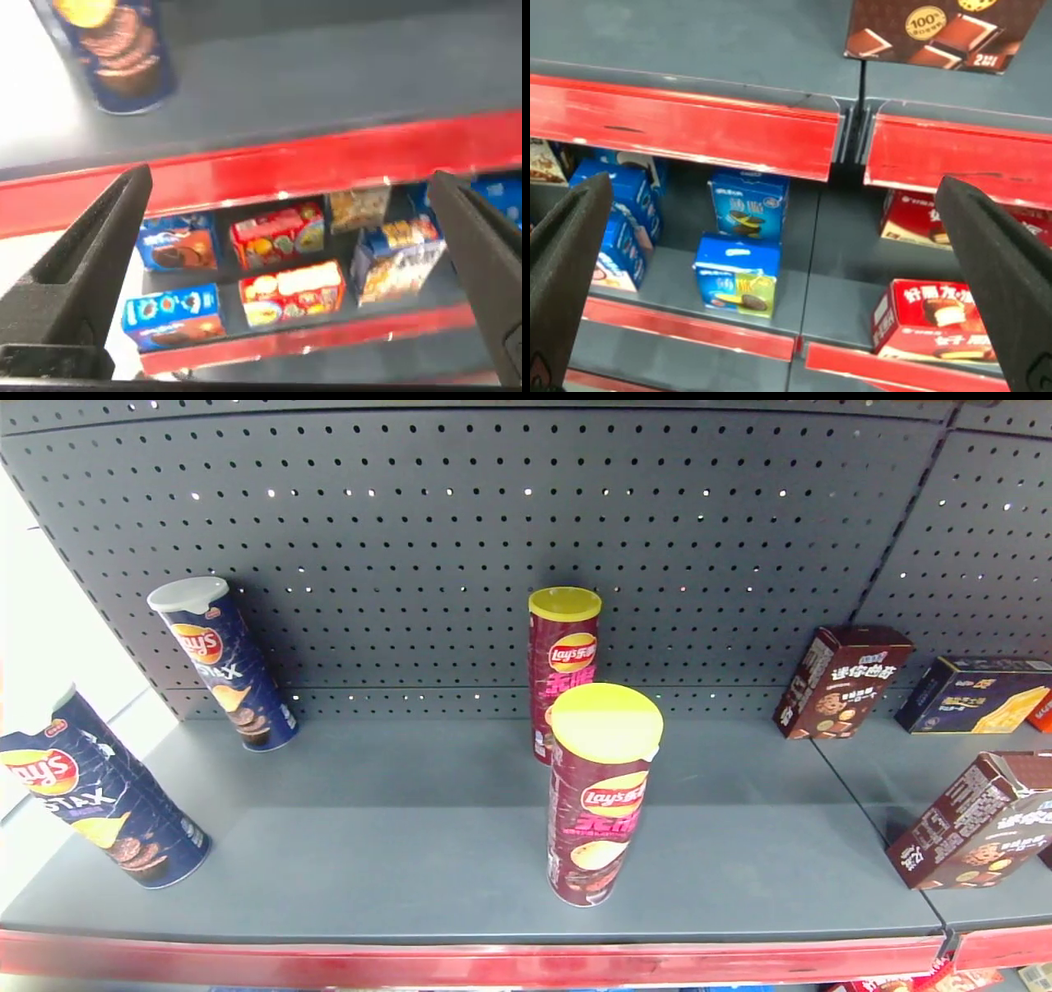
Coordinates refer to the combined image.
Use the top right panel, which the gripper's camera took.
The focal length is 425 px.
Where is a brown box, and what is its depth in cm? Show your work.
Pixel: (943, 14)
Edges: (850, 20), (1033, 20)
Span in pixels = 1033 - 850 = 183 px
Actual span: about 8.7 cm
Distance = focal length * actual span / span in pixels = 425 * 8.7 / 183 = 20.2 cm
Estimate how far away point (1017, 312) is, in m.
0.09
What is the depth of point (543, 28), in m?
0.28
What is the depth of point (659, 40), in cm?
26.4
